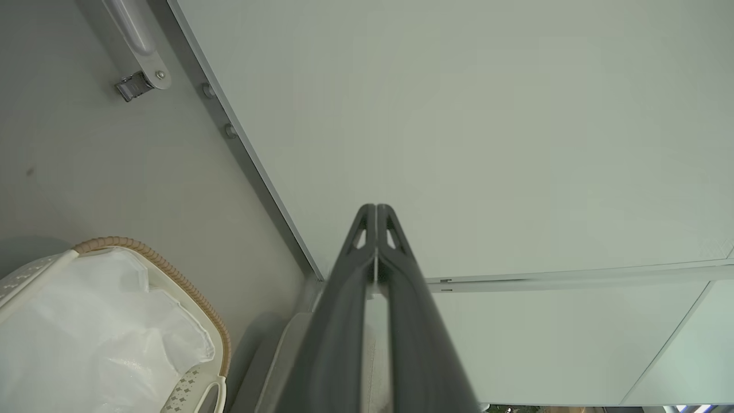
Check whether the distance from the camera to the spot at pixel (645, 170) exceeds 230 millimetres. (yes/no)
Yes
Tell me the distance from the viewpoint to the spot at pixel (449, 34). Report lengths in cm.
About 46.1 centimetres
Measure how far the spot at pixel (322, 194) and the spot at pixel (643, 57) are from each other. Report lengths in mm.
About 660 millimetres
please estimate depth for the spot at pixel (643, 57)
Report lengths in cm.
About 42.6 centimetres
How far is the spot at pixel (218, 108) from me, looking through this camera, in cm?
About 66.8 centimetres
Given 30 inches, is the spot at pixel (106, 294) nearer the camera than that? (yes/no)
Yes
